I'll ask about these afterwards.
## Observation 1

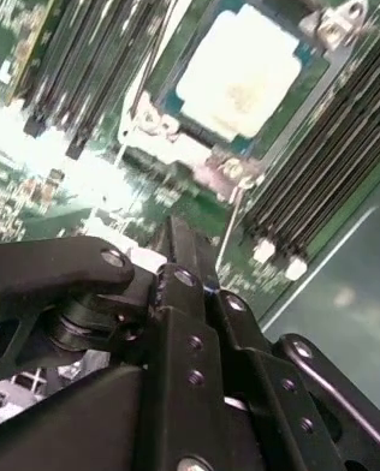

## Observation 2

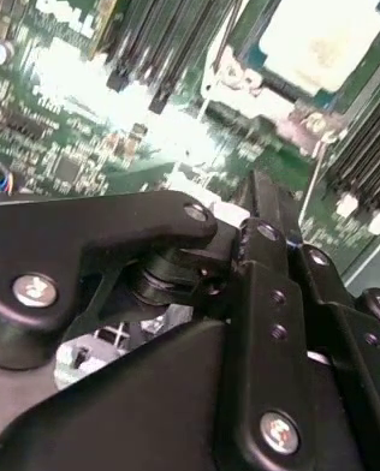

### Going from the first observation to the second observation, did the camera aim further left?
Yes.

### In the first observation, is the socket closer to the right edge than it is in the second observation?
No.

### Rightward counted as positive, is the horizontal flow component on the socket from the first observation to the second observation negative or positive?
Positive.

